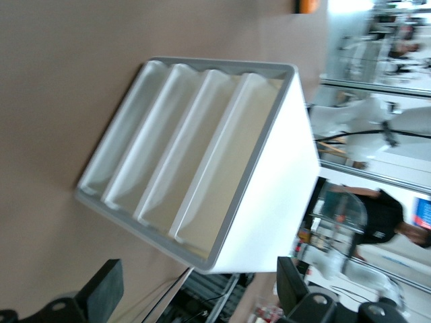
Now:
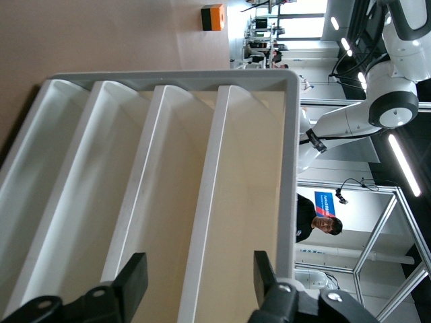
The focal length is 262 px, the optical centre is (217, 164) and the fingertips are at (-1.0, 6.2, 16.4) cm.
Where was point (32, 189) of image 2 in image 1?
[131, 127]
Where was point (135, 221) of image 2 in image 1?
[178, 152]
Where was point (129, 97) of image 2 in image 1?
[192, 75]
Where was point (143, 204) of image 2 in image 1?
[184, 143]
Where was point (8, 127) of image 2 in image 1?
[123, 88]
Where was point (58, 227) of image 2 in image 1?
[138, 148]
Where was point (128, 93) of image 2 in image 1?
[191, 73]
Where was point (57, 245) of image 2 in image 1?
[136, 159]
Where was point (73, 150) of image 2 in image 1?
[152, 106]
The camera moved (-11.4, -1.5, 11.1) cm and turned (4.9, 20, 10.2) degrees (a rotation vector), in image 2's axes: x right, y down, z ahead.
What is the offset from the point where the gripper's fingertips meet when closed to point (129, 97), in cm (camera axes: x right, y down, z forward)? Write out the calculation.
Match in image 1: (192, 75)
Lens distortion: small
Corrected for the turn = (192, 75) rotated by (-4.9, -20, -10.2) degrees = (79, 106)
Parallax in x = 79 - 129 = -50 px
Pixels from centre = 79 - 217 = -138 px
Depth = (focal length * move right - pixels from centre * move ahead) / parallax = (262 * (-11.4) - (-138) * 11.1) / (-50) = (-2986.8 - (-1531.8)) / (-50) = -1455 / (-50) = 29.1 cm
Right of the camera = (x - centre x) * depth / focal length = (129 - 217) * 29.1 / 262 = -9.8 cm
Down from the camera = (y - centre y) * depth / focal length = (97 - 164) * 29.1 / 262 = -7.4 cm
From the fingertips = (right, down, depth) - fingertips = (-9.8, -7.4, 29.1) - (-1.0, 6.2, 16.4) = (-8.8, -13.6, 12.7) cm
Between the fingers? no
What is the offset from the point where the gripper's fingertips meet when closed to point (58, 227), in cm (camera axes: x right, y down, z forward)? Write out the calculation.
Match in image 1: (138, 148)
Lens distortion: small
Corrected for the turn = (138, 148) rotated by (-4.9, -20, -10.2) degrees = (22, 196)
Parallax in x = 22 - 58 = -36 px
Pixels from centre = 22 - 217 = -195 px
Depth = (focal length * move right - pixels from centre * move ahead) / parallax = (262 * (-11.4) - (-195) * 11.1) / (-36) = (-2986.8 - (-2164.5)) / (-36) = -822.3 / (-36) = 22.8 cm
Right of the camera ≈ -14.0 cm
Down from the camera ≈ 5.5 cm
From the fingertips = (right, down, depth) - fingertips = (-14.0, 5.5, 22.8) - (-1.0, 6.2, 16.4) = (-13.0, -0.7, 6.4) cm
Between the fingers? no
